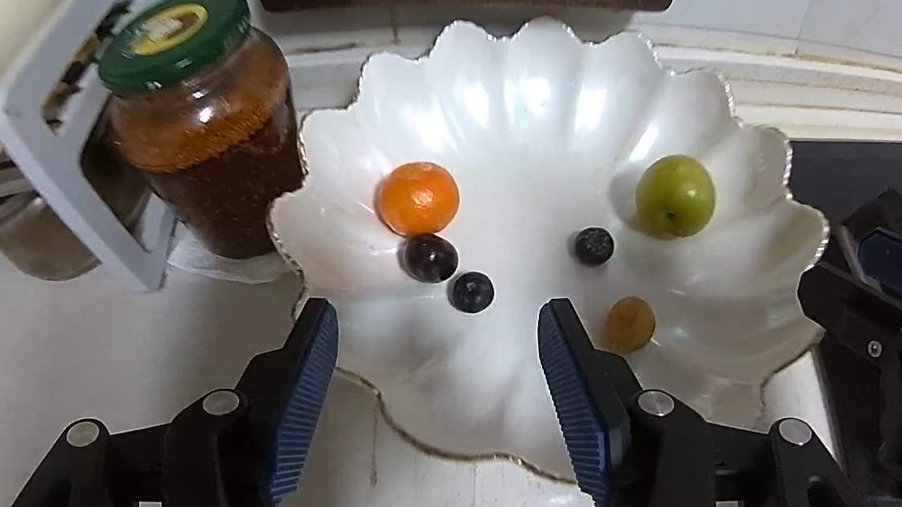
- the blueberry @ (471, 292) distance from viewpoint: 24.9 centimeters
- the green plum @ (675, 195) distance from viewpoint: 24.8 centimeters
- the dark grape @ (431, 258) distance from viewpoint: 25.3 centimeters
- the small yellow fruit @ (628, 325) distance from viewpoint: 22.2 centimeters
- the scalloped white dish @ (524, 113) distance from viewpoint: 33.4 centimeters
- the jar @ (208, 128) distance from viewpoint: 21.1 centimeters
